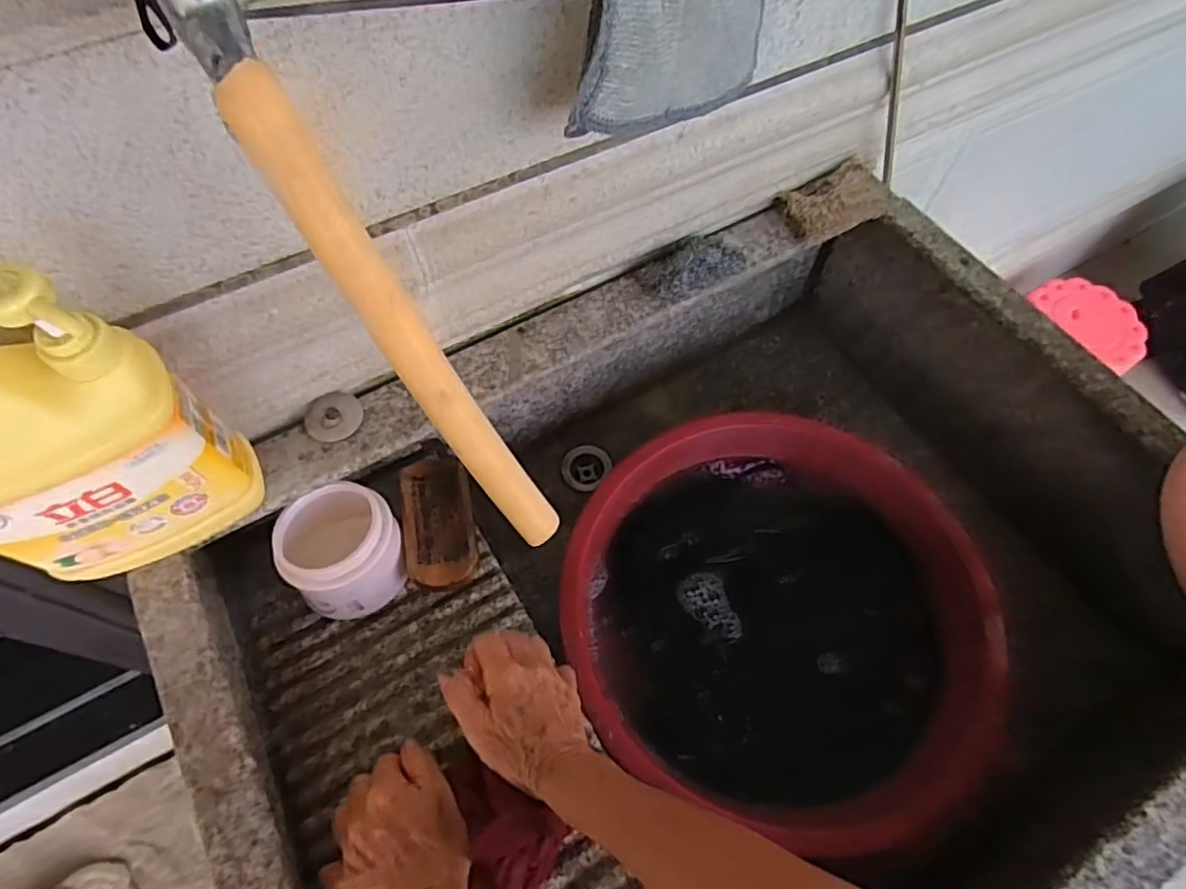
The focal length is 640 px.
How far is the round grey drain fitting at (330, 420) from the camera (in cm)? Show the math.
Edges: (303, 417), (364, 417)
Real size ≈ 5.1 cm
Size in pixels = 364 - 303 = 61 px
Depth = focal length · real size / size in pixels = 640 · 5.1 / 61 = 53.5 cm
